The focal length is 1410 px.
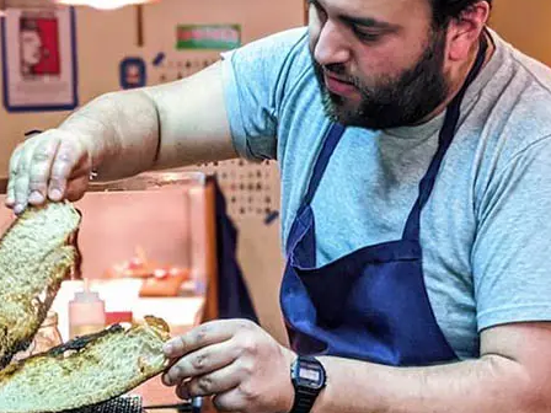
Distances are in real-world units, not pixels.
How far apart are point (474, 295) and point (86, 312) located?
1.01m

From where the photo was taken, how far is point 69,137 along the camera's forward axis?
1699 millimetres

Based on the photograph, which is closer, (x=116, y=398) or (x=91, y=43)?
(x=116, y=398)

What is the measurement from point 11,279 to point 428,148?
1.74ft

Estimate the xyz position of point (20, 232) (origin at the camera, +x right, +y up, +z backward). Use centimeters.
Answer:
(-29, -3, -162)

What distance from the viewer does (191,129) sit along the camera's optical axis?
6.47 ft

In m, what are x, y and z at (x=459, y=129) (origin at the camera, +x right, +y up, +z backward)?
(0.22, 0.09, -1.72)

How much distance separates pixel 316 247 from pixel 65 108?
408 cm

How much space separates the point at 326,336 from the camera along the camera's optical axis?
1830 millimetres

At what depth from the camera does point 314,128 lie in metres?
1.88

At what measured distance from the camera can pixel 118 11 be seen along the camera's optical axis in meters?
5.90

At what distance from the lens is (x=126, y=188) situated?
184 cm

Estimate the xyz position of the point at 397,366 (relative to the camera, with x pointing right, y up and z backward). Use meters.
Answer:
(0.15, -0.19, -1.69)

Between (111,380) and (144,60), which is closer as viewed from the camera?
(111,380)

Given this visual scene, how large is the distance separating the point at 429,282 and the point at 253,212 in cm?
421

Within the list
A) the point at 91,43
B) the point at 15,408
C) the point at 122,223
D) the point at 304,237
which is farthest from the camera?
the point at 91,43

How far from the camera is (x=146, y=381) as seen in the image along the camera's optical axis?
1.62m

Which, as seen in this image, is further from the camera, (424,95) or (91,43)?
(91,43)

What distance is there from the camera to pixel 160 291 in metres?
4.41

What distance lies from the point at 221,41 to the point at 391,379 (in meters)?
4.43

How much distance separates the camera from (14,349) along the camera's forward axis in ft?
5.36

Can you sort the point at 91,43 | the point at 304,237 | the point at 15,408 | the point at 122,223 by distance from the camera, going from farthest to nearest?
1. the point at 91,43
2. the point at 122,223
3. the point at 304,237
4. the point at 15,408

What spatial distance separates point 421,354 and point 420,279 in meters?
0.09
